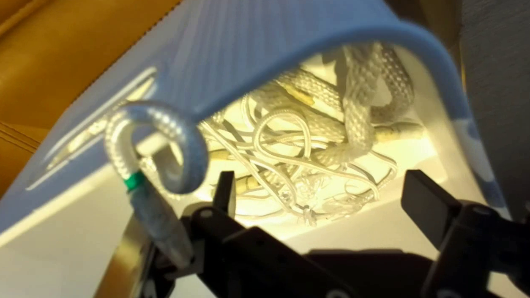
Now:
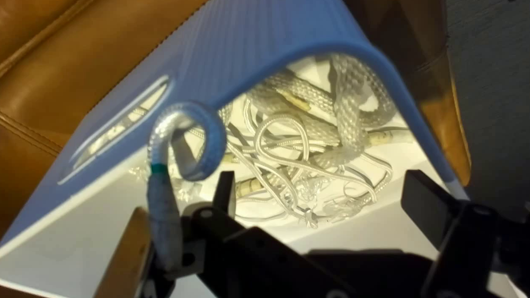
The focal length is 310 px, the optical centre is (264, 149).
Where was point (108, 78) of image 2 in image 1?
[90, 68]
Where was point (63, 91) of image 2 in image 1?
[40, 83]
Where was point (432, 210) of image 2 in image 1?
on the gripper
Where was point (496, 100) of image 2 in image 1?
[493, 92]
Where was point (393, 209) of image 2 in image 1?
[396, 207]
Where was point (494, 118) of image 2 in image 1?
[490, 110]
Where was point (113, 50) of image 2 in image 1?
[96, 38]
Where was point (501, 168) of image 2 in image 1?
[494, 160]
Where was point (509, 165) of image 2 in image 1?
[503, 157]
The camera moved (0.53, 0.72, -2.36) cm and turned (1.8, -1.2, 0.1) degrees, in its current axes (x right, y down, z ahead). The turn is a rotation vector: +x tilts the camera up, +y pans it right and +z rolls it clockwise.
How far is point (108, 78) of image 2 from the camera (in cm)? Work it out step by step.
In image 1: (90, 68)
Lens distortion: small
With the camera's turn undone = (90, 68) rotated by (-1.8, 1.2, -0.1) degrees = (100, 79)
Shift in x = 100 - 108 = -8 px, too small to triangulate
Depth: about 28.7 cm
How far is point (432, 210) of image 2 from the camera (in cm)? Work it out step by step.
In image 1: it moves with the camera, so can't triangulate
Depth: about 13.5 cm
